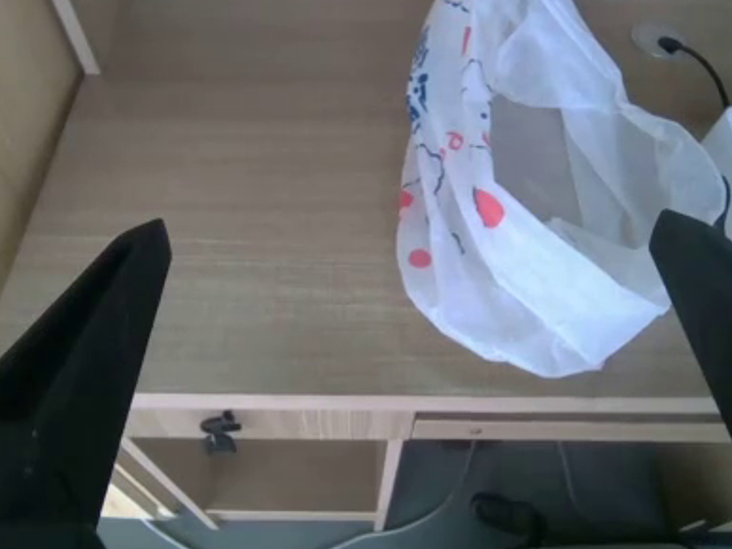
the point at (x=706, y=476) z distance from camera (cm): 96
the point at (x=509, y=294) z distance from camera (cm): 42
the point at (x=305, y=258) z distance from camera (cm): 49
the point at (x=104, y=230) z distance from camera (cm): 50
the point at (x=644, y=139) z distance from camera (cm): 52
